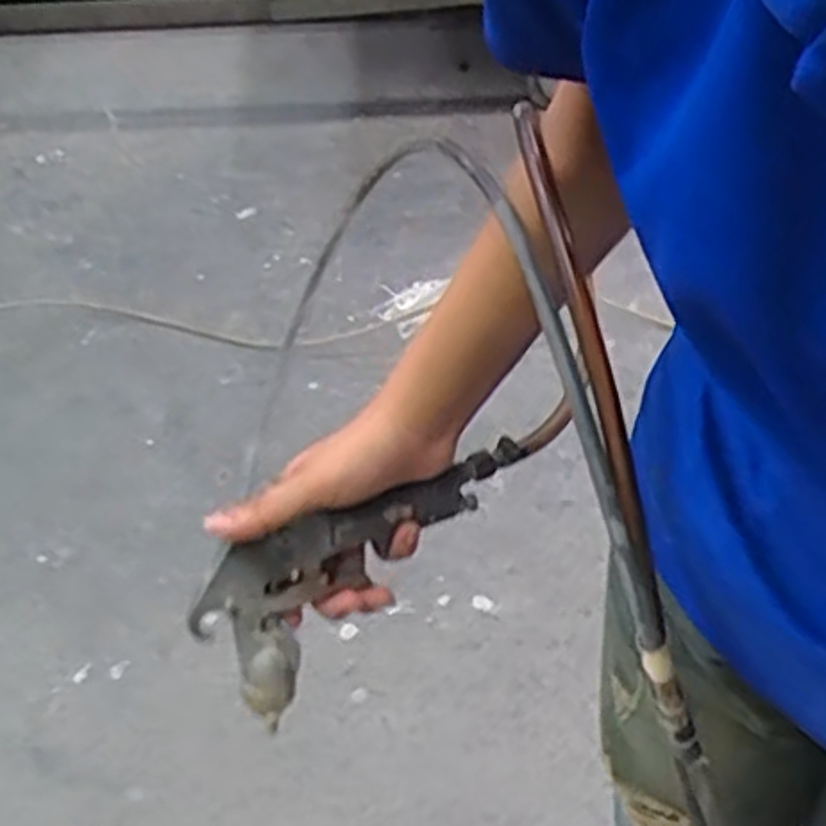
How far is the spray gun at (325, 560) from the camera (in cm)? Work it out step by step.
Edge pixels: (507, 436), (251, 712)
Physical span ≈ 21.3 cm
Span in the image = √((507 − 251)² + (712 − 436)²) = 376 px
Focal length ≈ 1000 px
Depth = focal length × physical span ÷ span in the image = 1000 × 21.3 ÷ 376 = 56.6 cm
